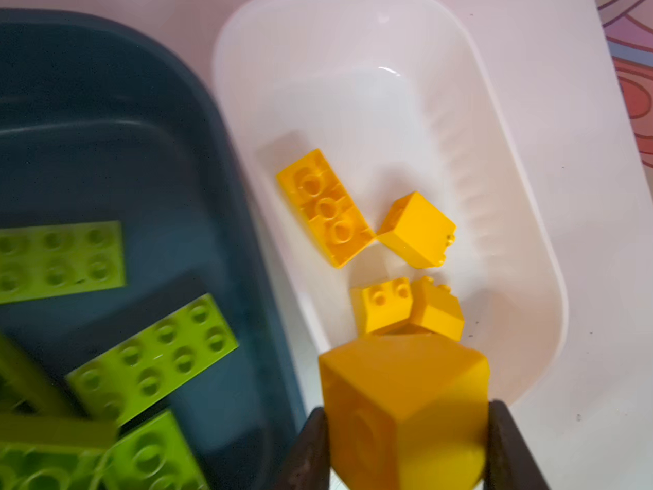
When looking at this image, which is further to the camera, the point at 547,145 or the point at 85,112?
the point at 547,145

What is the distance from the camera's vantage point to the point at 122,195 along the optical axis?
0.688 ft

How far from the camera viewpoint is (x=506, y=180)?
21.7cm

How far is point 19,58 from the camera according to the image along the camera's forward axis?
16.6 cm

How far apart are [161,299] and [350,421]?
0.16m

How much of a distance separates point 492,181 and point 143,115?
21.7cm

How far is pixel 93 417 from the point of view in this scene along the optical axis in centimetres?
18.1

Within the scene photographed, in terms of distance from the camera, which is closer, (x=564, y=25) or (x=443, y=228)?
(x=443, y=228)

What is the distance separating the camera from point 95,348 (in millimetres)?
201

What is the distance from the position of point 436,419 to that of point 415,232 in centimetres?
15.8

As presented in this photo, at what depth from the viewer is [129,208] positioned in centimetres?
21.0

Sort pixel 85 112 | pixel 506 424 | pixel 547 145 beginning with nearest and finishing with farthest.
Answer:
pixel 506 424 → pixel 85 112 → pixel 547 145

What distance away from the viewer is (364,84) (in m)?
0.25

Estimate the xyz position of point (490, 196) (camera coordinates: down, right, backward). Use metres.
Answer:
(-0.033, 0.120, -0.234)

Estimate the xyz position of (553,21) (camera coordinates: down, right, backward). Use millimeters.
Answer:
(-225, 243, -325)

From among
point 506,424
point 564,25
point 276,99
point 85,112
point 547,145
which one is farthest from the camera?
point 564,25

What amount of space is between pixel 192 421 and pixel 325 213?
0.13 metres

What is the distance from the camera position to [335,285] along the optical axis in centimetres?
23.4

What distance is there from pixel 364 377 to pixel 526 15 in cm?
39.4

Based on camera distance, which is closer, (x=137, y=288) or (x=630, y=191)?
(x=137, y=288)

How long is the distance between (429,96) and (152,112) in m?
0.18

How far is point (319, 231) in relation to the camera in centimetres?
21.5

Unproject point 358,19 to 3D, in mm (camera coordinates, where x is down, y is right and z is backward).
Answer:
(-130, 21, -208)
